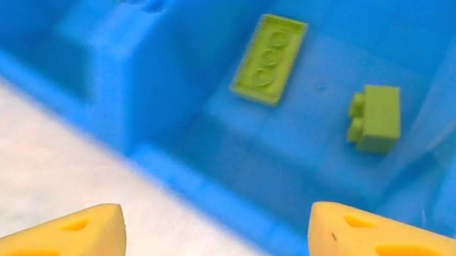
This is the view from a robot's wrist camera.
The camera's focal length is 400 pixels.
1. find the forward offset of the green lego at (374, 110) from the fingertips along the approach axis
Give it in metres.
It's 0.127 metres.
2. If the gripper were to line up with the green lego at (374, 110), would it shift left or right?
That's right.
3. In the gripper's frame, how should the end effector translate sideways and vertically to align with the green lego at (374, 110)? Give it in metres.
Go 0.093 metres right and 0.047 metres down.
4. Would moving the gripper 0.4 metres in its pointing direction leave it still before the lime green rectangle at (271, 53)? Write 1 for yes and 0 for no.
0
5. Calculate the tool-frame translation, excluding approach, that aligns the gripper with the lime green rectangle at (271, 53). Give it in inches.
It's 1.6 inches right and 1.4 inches down.
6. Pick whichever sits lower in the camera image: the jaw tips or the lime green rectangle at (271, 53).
In the camera image, the jaw tips appear lower than the lime green rectangle at (271, 53).
